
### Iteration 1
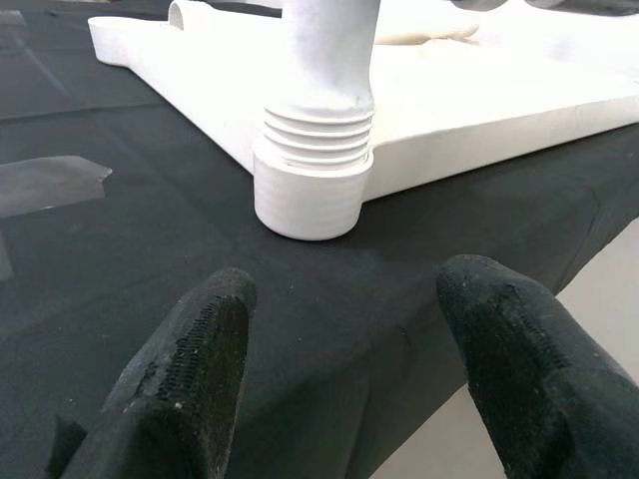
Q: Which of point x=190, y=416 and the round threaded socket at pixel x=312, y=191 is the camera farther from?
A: It would be the round threaded socket at pixel x=312, y=191.
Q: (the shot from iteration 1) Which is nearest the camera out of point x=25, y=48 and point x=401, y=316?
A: Going with point x=401, y=316.
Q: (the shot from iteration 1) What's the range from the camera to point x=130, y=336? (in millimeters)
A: Roughly 140 millimeters.

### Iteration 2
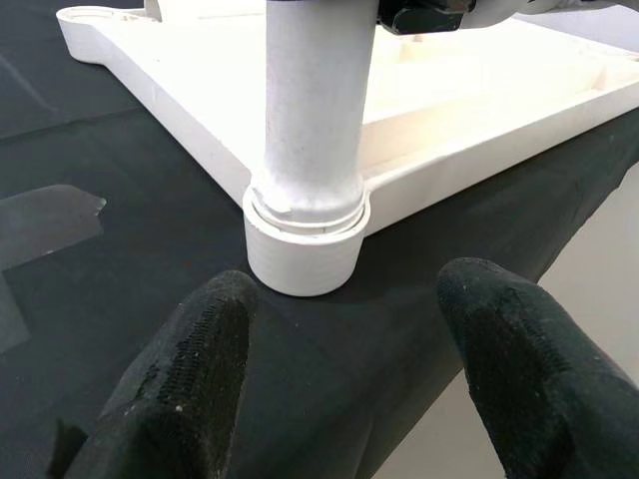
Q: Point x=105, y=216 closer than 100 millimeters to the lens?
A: Nope.
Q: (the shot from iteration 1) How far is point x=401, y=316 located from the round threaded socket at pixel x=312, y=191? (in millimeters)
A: I get 66 millimeters.
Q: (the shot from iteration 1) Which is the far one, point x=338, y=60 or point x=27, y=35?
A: Point x=27, y=35, by depth.
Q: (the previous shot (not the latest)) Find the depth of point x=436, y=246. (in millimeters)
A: Depth: 211 millimeters.
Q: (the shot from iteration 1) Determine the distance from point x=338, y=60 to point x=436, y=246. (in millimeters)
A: I'd say 107 millimeters.
